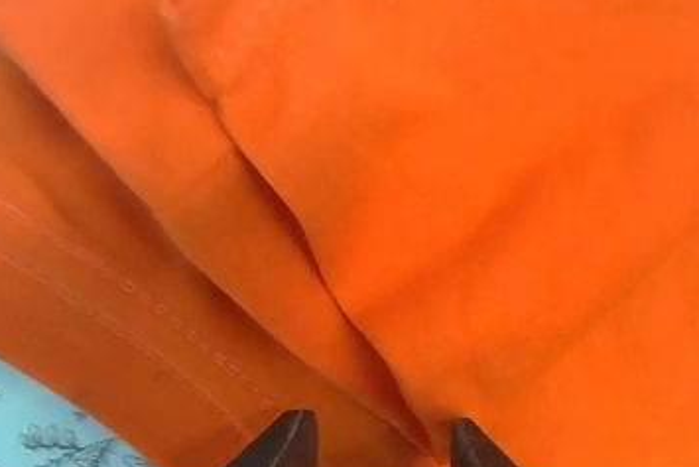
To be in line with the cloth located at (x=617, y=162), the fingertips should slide 4.6 cm to the right.
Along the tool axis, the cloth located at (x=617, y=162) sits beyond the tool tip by 3.9 cm.
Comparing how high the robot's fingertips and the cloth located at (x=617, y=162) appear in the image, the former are lower.
